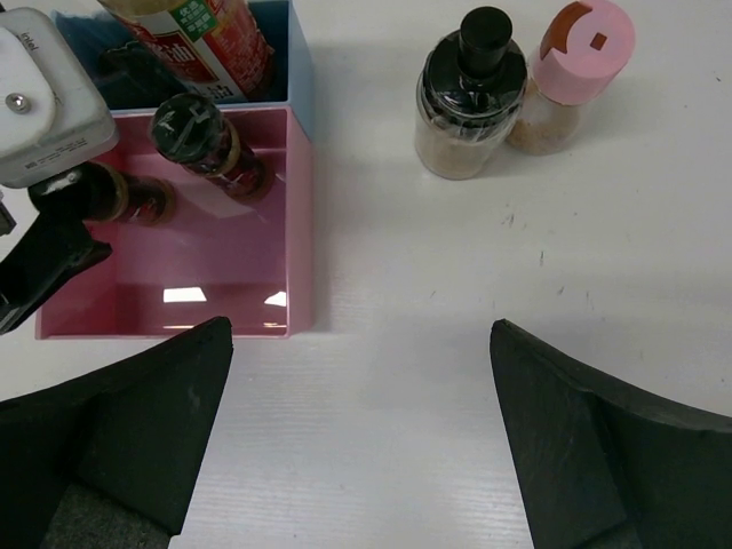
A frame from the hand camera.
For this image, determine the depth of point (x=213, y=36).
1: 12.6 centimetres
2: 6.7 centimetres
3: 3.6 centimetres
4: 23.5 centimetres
4
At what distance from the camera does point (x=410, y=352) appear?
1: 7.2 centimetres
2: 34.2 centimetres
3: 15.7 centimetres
2
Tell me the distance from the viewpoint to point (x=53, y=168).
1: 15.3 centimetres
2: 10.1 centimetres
1
